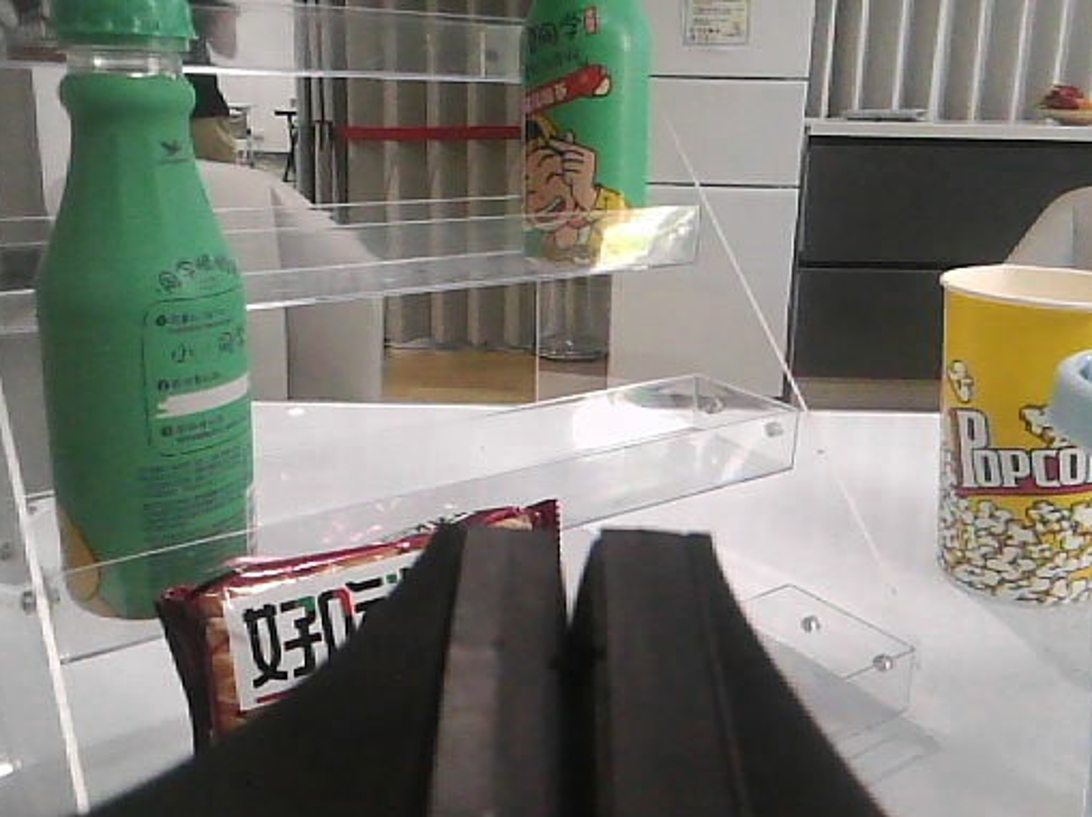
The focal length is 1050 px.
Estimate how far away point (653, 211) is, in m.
0.54
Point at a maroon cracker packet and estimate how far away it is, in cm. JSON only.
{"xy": [252, 631], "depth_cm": 32.6}
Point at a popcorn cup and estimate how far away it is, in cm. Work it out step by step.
Pixel: (1017, 485)
Edges: (1036, 604), (1061, 268)
Apparent size = sqrt((1061 - 1036)**2 + (604 - 268)**2) = 337 px
Physical size ~ 19.8 cm
Distance from the camera = focal length * physical size / apparent size = 1050 * 19.8 / 337 = 61.7 cm
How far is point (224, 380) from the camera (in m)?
0.35
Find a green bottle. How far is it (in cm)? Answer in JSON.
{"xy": [140, 288], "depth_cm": 33.3}
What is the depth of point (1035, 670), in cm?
53.3
